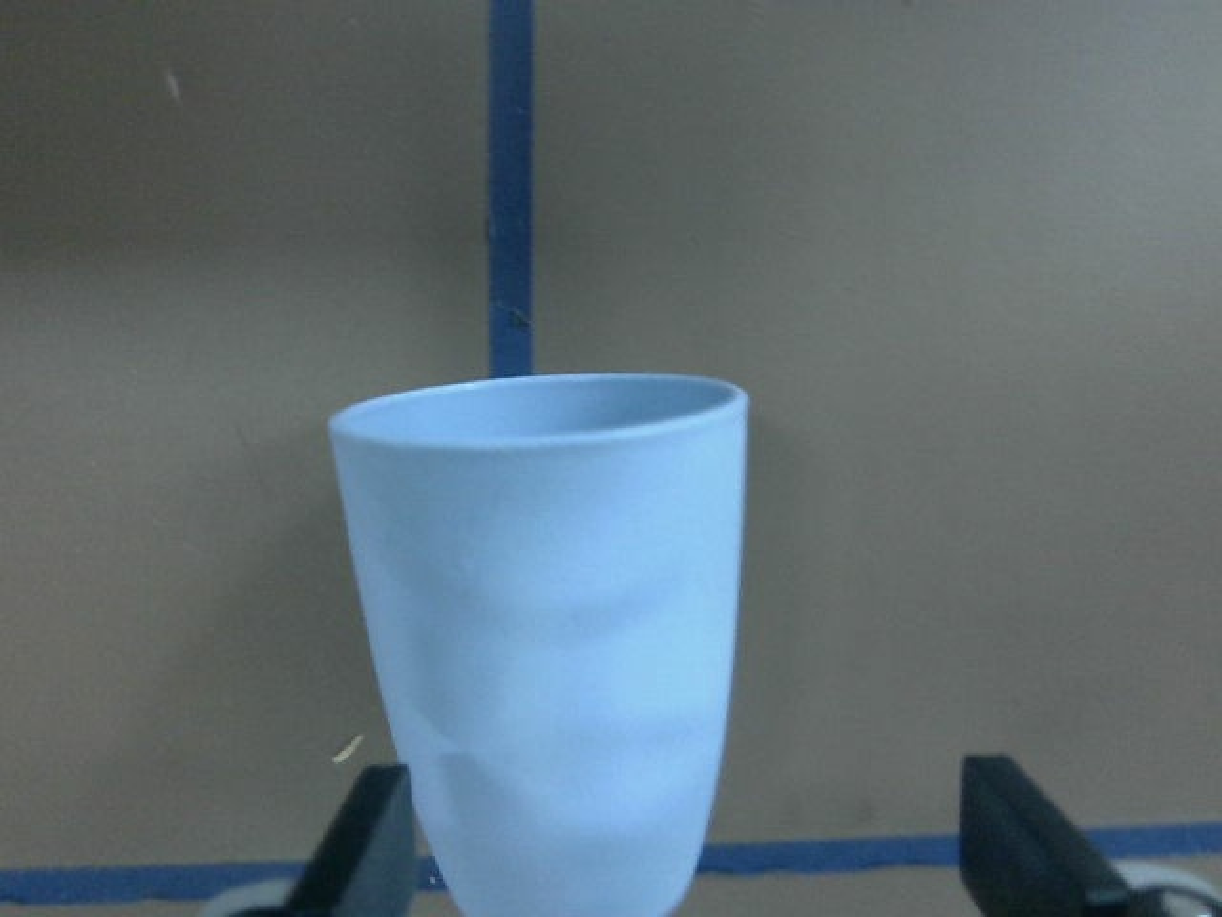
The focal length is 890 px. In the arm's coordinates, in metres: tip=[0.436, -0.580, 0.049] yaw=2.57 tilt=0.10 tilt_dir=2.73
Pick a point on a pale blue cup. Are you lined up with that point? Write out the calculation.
Pale blue cup: pixel (545, 524)
Spot straight below the gripper: (672, 757)
Gap right in the picture ≈ -0.022 m
Gap up in the picture ≈ 0.048 m
Picture right, in the arm's axes = (cos(yaw), sin(yaw)) = (cos(2.57), sin(2.57)) = (-0.841, 0.541)
Picture up, in the arm's axes = (-sin(yaw), cos(yaw)) = (-0.541, -0.841)
Move = gap right * picture right + gap up * picture up = -0.022 * (-0.841, 0.541) + 0.048 * (-0.541, -0.841) = (-0.007, -0.052) m
Goal = tip + move = (0.436, -0.580) + (-0.007, -0.052) = (0.429, -0.632) m
Length of the move = sqrt((-0.007)^2 + (-0.052)^2) = 0.052 m
Lined up (within 0.02 m)? 0.052 >= 0.02, so no
